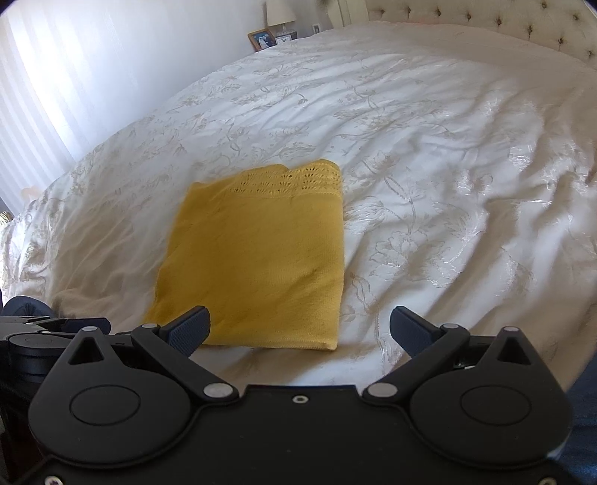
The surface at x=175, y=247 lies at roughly 31 cm from the camera.
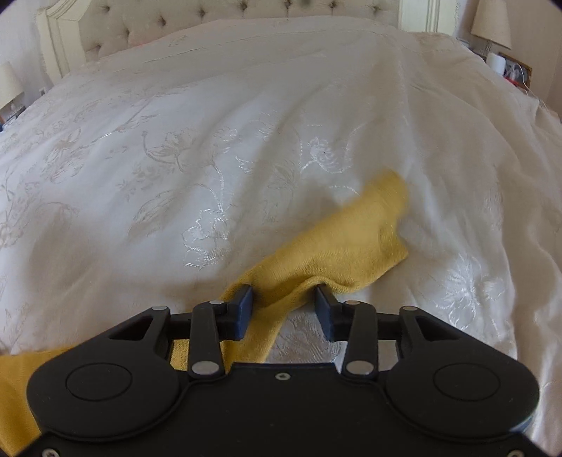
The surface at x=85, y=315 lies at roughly 15 cm from the camera.
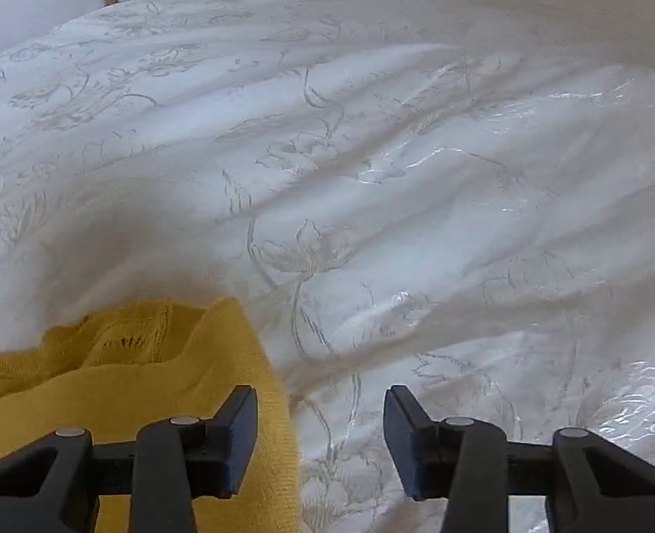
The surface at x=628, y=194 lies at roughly 29 cm from the camera.
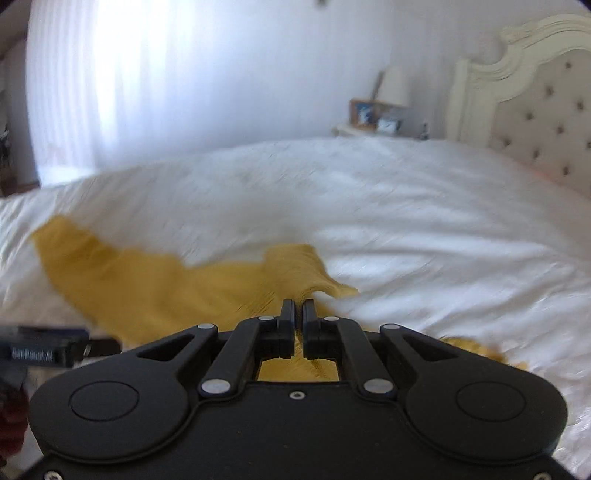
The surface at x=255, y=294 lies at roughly 30 cm from the camera.
